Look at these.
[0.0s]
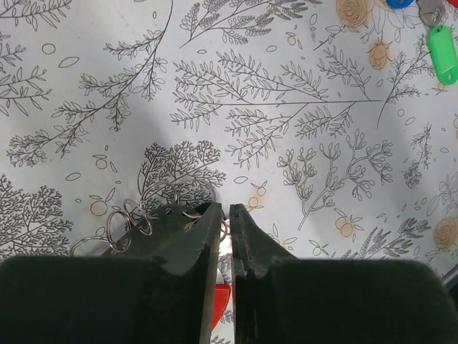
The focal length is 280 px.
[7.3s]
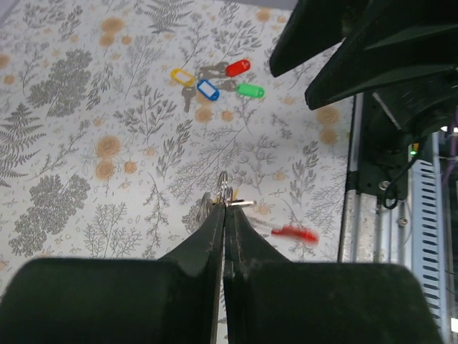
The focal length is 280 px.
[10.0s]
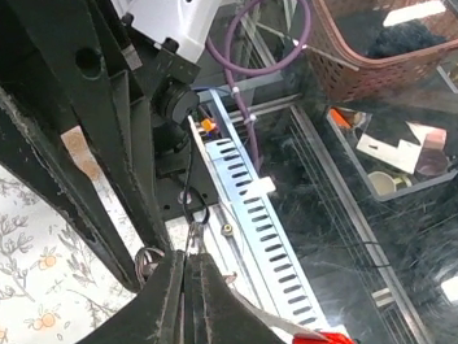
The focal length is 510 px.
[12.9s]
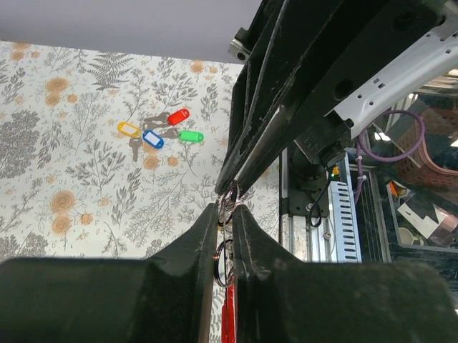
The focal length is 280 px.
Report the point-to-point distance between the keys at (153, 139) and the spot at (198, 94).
around 148 mm
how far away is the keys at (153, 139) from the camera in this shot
around 530 mm
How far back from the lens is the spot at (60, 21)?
around 642 mm
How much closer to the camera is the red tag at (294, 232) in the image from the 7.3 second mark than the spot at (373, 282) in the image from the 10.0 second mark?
115 mm
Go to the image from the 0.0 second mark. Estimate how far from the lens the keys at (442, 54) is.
around 224 mm
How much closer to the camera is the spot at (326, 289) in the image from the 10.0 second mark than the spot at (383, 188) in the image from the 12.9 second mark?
221 mm
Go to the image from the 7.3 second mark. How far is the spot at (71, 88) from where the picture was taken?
around 490 mm
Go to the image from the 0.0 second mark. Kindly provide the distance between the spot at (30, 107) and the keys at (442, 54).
around 297 mm
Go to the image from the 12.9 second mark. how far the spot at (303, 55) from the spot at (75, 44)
around 755 mm
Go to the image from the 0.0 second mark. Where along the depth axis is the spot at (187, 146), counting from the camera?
around 174 mm
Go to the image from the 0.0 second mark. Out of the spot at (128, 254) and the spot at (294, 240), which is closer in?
the spot at (128, 254)
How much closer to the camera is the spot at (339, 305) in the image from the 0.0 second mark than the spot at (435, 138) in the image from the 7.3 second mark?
406 mm
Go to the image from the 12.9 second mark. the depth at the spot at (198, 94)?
around 598 mm
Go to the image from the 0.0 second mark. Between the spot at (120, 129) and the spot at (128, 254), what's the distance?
around 75 mm
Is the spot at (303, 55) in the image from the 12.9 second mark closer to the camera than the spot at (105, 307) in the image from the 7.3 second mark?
no
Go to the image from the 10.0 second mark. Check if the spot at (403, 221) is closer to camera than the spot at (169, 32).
no
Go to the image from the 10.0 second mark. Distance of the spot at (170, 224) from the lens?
around 509 mm
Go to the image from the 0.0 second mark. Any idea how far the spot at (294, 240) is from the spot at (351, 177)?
around 65 mm
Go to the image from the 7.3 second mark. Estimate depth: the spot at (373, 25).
around 131 mm
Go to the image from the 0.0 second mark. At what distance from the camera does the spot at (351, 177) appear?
around 210 mm
